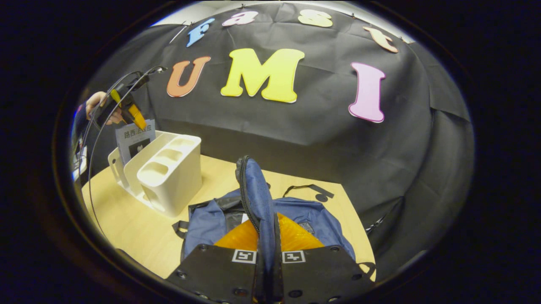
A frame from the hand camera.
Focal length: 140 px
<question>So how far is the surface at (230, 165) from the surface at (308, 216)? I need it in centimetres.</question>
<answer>44.9 cm.</answer>
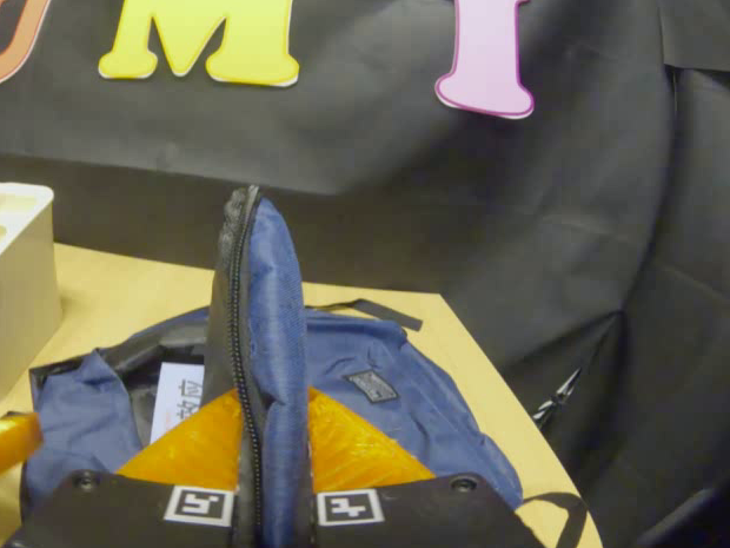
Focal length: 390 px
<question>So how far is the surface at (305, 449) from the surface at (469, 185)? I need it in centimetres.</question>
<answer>58.5 cm.</answer>
